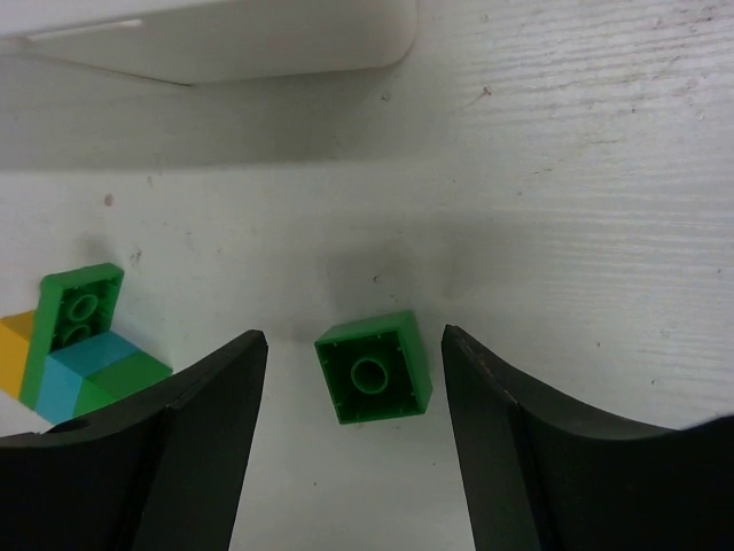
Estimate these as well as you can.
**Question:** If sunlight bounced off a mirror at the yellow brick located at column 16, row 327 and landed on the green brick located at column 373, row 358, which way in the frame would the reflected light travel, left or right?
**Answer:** right

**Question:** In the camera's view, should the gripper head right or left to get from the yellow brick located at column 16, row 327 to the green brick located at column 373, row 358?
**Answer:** right

